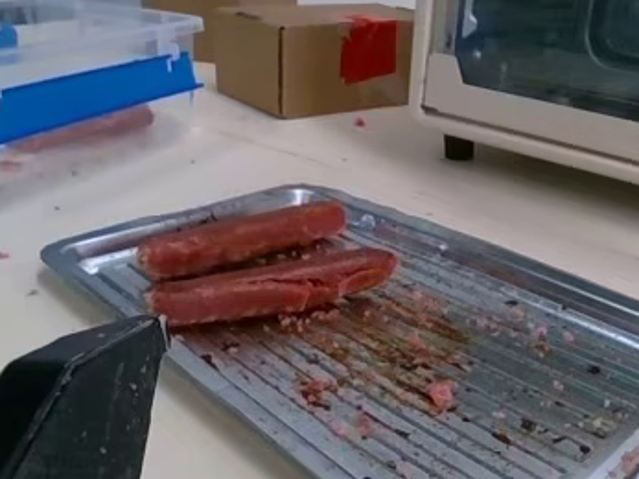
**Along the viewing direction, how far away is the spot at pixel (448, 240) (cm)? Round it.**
Roughly 33 cm.

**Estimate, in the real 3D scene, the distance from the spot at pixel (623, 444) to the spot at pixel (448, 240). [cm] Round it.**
Roughly 15 cm.

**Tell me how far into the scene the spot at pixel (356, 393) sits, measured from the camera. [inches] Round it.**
Roughly 9 in.

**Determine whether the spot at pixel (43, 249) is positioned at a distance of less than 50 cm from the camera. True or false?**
True.

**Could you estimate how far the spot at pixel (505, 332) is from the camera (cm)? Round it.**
Roughly 26 cm.

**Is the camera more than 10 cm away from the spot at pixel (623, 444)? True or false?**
True.

